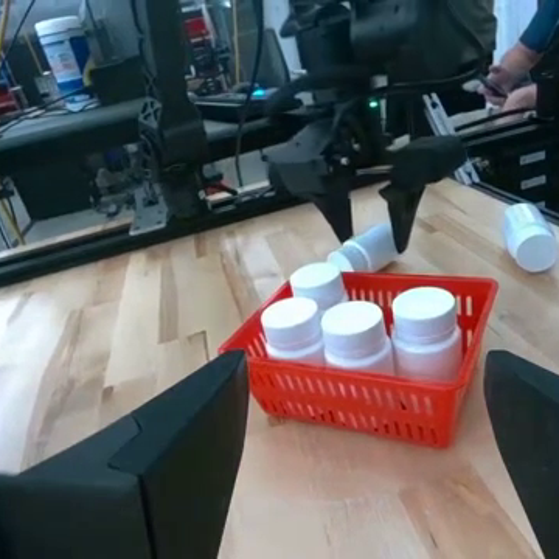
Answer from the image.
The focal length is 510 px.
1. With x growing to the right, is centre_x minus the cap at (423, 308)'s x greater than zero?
No
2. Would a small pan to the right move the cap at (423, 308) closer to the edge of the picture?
No
